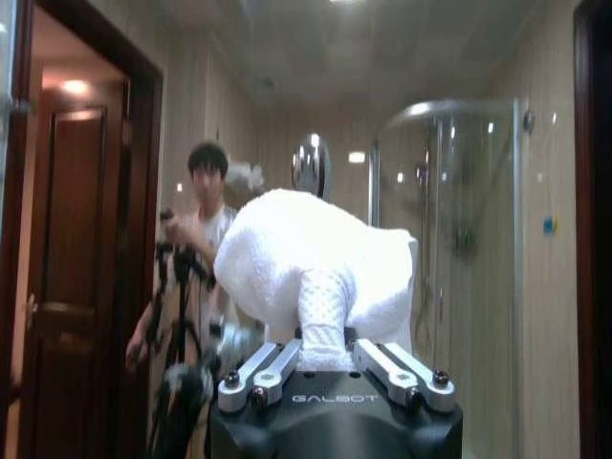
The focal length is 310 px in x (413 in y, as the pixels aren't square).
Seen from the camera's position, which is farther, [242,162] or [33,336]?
[242,162]

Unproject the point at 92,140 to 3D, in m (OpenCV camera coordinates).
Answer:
(-1.326, -0.404, 1.816)

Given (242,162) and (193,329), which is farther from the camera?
(242,162)

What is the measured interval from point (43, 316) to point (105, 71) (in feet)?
3.74

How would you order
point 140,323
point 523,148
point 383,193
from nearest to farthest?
point 140,323, point 523,148, point 383,193

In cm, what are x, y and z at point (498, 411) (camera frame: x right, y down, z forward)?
(108.0, 79.9, 180.5)

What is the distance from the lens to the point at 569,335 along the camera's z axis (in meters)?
1.38

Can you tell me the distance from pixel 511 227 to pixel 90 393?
2.56 meters

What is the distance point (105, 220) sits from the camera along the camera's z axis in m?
1.76

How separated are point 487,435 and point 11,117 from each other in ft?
8.41

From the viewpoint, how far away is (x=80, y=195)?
5.911 ft

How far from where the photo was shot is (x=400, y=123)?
2101 mm

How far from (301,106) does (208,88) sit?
96.6 cm

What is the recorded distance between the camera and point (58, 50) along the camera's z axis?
1606 millimetres

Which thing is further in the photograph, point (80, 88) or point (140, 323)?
point (80, 88)

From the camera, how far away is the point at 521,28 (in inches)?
72.85

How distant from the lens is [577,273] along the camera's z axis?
1.33m

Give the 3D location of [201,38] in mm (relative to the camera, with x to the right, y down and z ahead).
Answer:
(-705, -896, 1912)

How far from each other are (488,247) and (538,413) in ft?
2.38

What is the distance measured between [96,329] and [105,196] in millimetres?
574

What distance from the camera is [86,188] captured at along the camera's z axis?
1798 mm

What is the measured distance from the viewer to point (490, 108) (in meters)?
1.89

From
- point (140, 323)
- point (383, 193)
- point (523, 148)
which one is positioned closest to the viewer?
point (140, 323)
